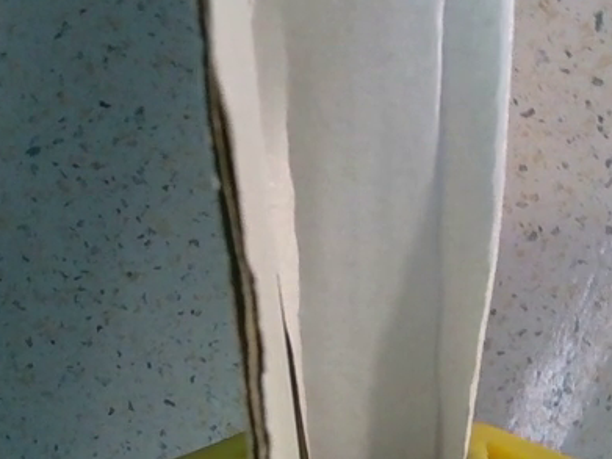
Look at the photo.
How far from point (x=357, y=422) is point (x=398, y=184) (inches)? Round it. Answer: 1 in
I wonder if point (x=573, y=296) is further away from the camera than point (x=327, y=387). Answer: Yes
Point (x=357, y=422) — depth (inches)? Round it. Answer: 3 in
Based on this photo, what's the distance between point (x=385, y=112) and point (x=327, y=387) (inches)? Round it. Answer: 1 in
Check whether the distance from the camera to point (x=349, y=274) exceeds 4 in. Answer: No
